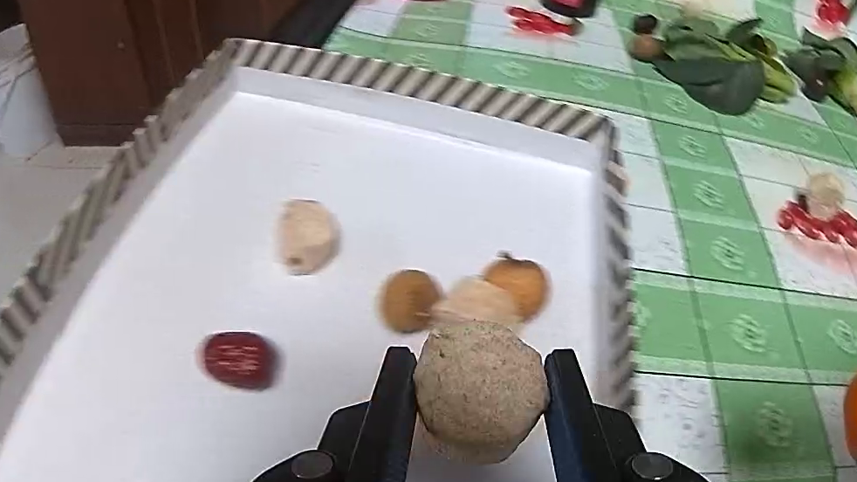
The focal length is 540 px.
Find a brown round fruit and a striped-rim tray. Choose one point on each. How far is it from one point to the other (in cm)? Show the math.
Brown round fruit: pixel (408, 298), depth ≈ 19.9 cm
Striped-rim tray: pixel (398, 75), depth ≈ 28.0 cm
Offset in the image plane ≈ 11.2 cm
Depth offset = 28.0 - 19.9 = 8.1 cm
Distance = √(offset in the image plane² + depth offset²) = √(11.2² + 8.1²) = 13.8 cm
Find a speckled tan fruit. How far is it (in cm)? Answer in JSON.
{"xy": [481, 394], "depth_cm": 10.7}
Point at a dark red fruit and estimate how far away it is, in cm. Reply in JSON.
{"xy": [238, 359], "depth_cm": 17.2}
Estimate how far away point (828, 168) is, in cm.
35.5
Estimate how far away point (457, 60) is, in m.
0.380
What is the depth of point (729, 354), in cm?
22.9
